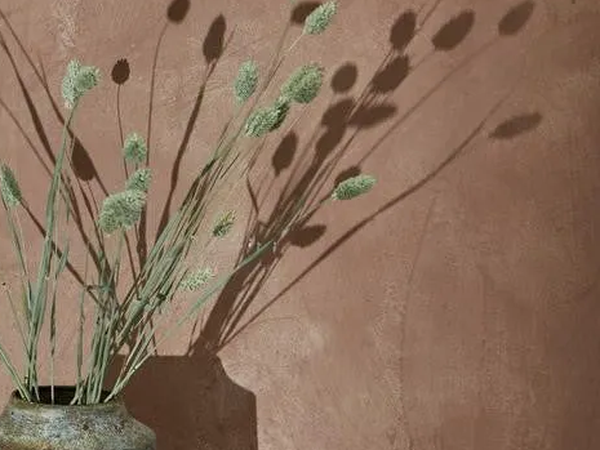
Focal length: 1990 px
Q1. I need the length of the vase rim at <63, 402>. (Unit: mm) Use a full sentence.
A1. The physical length of the vase rim at <63, 402> comes to roughly 74 millimeters.

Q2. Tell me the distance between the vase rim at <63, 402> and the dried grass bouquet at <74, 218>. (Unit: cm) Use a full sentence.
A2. The distance from the vase rim at <63, 402> to the dried grass bouquet at <74, 218> is 16.6 centimeters.

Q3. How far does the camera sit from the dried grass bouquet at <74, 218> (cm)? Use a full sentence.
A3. From where the picture was taken, the dried grass bouquet at <74, 218> is about 144.3 centimeters away.

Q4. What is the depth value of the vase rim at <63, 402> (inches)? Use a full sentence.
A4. The camera sees the vase rim at <63, 402> at a depth of 52.6 inches.

